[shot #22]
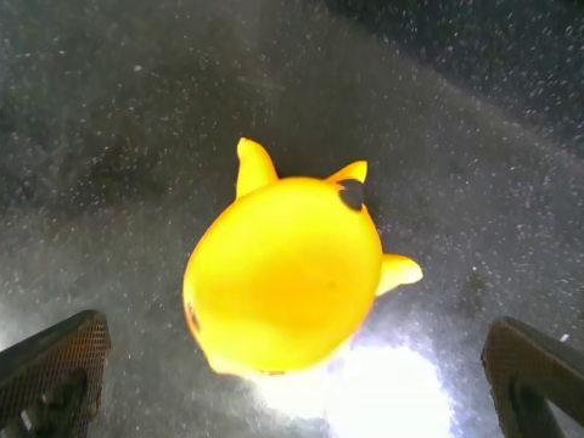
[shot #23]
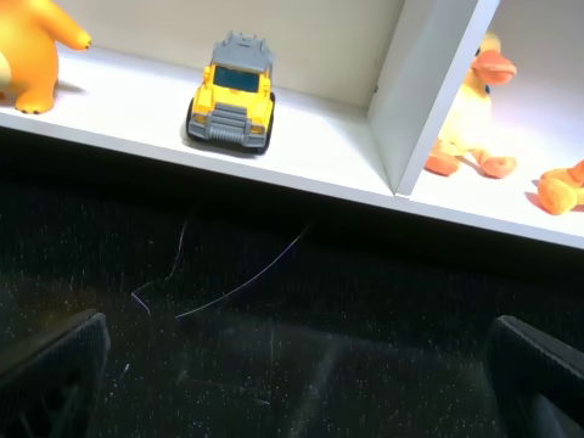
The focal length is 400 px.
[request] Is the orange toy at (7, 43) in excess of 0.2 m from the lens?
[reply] Yes
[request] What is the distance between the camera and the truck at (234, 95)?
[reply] The truck at (234, 95) sits about 0.27 m away.
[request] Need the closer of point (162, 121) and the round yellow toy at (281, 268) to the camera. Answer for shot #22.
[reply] That's the round yellow toy at (281, 268).
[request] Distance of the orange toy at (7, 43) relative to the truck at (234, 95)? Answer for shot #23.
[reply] It comes to 0.15 m.
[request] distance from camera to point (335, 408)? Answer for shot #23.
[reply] About 0.25 m from the camera.
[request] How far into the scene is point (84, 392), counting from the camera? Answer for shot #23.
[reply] Around 0.09 m.
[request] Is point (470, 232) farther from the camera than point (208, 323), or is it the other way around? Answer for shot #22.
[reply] I'd go with point (470, 232).
